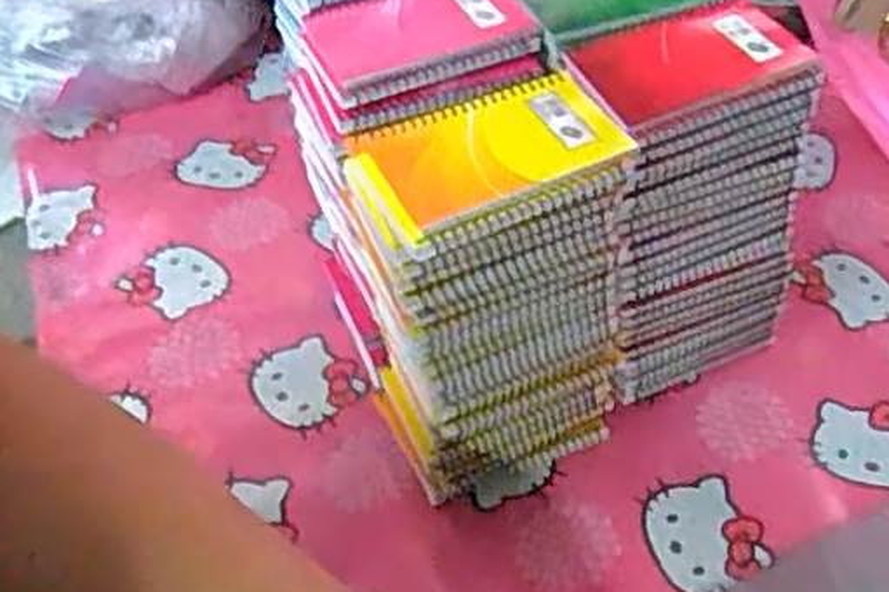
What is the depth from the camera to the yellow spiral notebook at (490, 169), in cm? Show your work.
Edges: (365, 207), (619, 123)
Physical size across the line of sight ≈ 14.8 cm
Apparent size = √((619 - 365)² + (207 - 123)²) = 268 px
Focal length ≈ 1020 px
Depth = focal length · physical size / apparent size = 1020 · 14.8 / 268 = 56.3 cm
